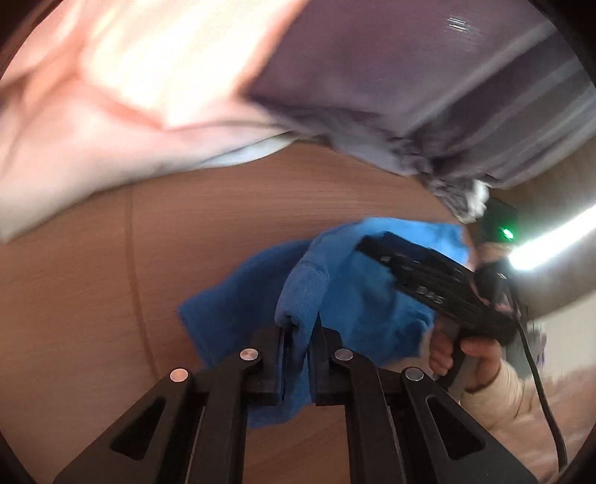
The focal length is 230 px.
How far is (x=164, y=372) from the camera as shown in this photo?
131 mm

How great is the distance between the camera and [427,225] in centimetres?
39.4

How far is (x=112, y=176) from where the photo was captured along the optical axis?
136 millimetres

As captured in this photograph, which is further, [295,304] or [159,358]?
[159,358]

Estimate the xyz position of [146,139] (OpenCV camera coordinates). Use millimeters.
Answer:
(-131, -99, 153)

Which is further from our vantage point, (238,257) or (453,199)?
(453,199)

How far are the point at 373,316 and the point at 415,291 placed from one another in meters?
0.090

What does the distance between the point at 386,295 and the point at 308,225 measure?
0.390 feet

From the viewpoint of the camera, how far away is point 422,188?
0.521 meters

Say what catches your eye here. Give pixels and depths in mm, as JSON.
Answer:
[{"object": "blue pants", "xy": [261, 283], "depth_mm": 176}]

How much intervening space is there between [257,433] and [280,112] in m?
0.333

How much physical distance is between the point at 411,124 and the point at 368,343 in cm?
31.7

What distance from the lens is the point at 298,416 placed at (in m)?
0.165

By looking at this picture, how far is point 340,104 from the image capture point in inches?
9.02

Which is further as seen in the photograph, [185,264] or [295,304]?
[185,264]

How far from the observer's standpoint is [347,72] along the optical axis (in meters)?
0.183

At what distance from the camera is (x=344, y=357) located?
0.078m

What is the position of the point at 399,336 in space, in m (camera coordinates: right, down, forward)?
(0.124, 0.102, 0.242)
